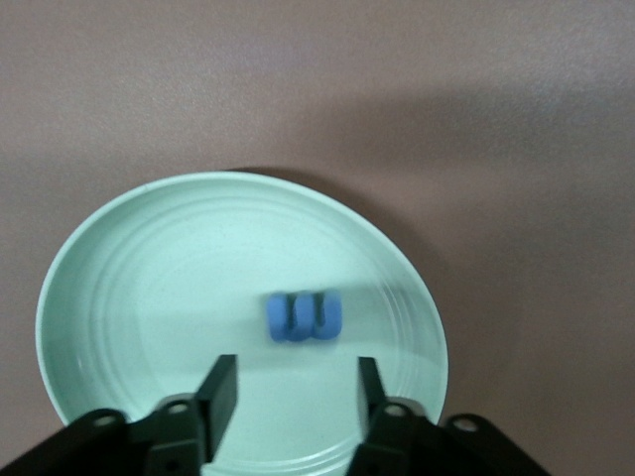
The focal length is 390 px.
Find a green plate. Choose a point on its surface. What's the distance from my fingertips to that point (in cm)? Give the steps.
Where the fingertips would meet: at (296, 387), depth ≈ 16.4 cm
Green plate: at (157, 288), depth ≈ 20.0 cm
Ahead = object depth − fingertip depth = 20.0 − 16.4 = 3.6 cm
Right of the fingertips ≈ -7.5 cm
Down from the fingertips ≈ -3.8 cm
Distance = √(ahead² + right² + down²) = √(3.6² + (-7.5)² + (-3.8)²) = 9.1 cm
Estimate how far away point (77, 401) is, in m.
0.204
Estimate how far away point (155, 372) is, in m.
0.216
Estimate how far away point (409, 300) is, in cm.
18.0
